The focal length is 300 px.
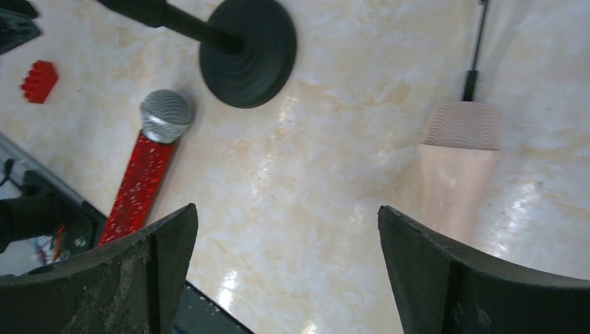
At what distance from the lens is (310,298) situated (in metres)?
0.288

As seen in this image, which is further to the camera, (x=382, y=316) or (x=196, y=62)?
(x=196, y=62)

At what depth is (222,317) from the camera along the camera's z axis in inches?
13.25

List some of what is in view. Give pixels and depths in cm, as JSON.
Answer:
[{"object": "small red studded block", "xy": [40, 80], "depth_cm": 44.6}]

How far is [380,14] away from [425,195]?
15.0 centimetres

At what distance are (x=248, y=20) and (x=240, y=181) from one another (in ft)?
0.516

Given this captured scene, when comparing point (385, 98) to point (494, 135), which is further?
point (385, 98)

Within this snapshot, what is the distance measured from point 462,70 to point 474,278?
0.650 feet

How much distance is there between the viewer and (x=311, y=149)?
10.96 inches

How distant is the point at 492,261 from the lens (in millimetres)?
81

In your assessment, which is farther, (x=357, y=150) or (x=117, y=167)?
(x=117, y=167)

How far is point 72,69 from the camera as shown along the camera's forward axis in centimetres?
43.9

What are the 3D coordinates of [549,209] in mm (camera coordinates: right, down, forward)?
(174, 28, 203)

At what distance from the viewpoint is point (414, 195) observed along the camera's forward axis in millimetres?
242

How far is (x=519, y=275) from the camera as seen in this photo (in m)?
0.066

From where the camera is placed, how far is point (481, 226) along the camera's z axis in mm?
222

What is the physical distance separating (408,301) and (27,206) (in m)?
0.524

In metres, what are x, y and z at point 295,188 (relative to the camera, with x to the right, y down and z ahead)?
(0.000, 0.018, 0.288)
